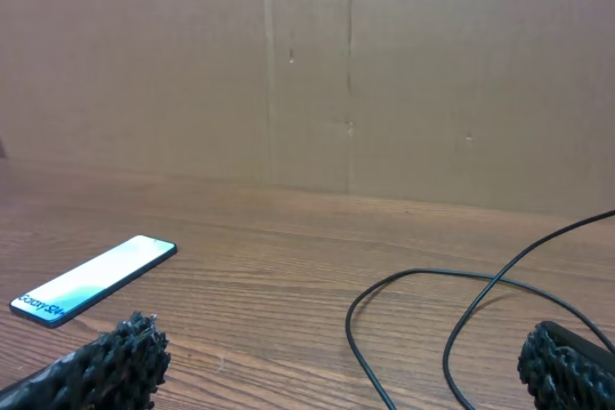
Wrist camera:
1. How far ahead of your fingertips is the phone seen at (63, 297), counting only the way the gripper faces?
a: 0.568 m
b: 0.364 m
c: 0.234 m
c
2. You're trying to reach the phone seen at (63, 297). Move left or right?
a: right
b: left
b
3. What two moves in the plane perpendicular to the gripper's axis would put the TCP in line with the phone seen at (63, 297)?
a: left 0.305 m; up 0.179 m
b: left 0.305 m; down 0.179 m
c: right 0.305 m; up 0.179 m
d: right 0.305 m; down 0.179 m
b
